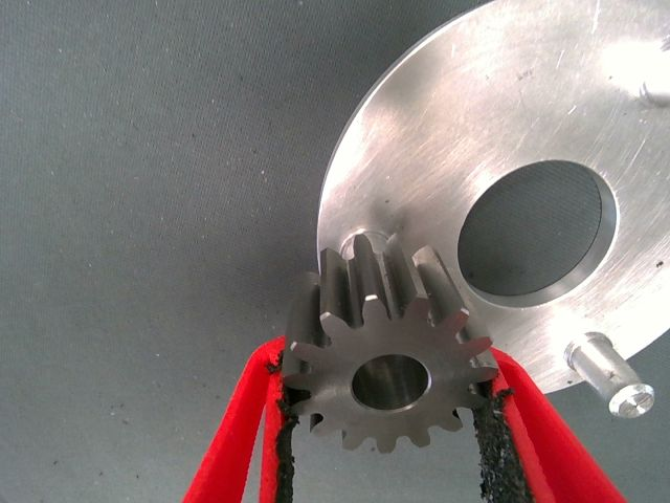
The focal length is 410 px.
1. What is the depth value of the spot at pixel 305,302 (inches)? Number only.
3.2
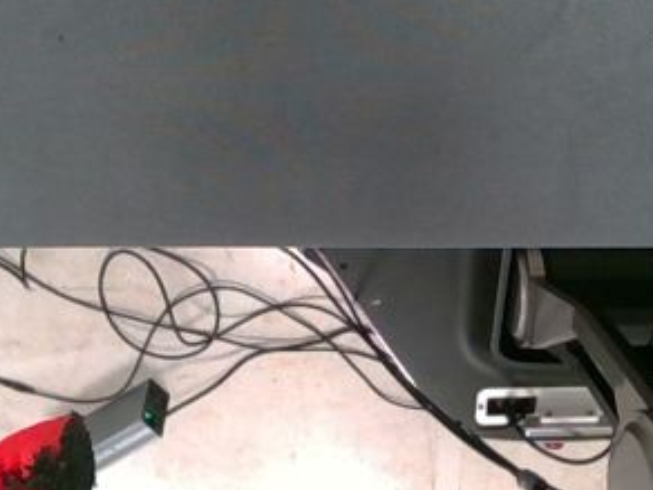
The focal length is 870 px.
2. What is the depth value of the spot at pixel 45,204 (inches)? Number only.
9.3
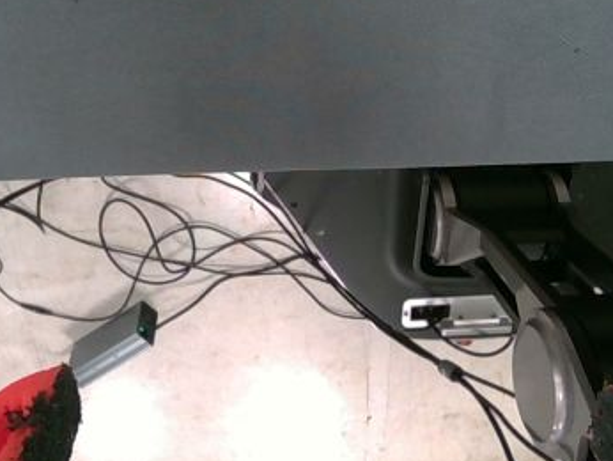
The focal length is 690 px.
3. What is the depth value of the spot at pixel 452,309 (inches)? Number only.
41.4
